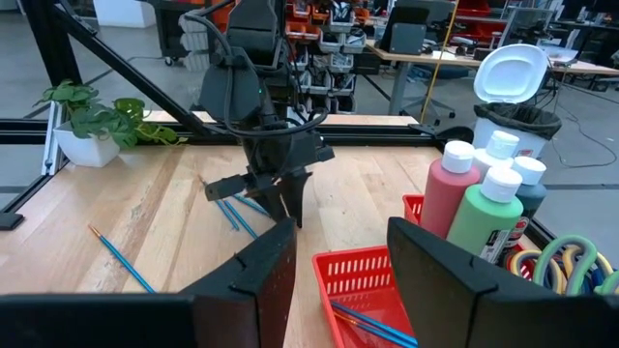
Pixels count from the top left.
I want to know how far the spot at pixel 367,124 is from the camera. 30 inches
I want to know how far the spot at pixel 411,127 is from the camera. 29 inches
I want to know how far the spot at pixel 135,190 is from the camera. 19 inches
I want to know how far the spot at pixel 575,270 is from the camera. 10 inches
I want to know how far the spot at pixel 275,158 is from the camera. 15 inches
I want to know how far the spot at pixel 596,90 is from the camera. 181 inches
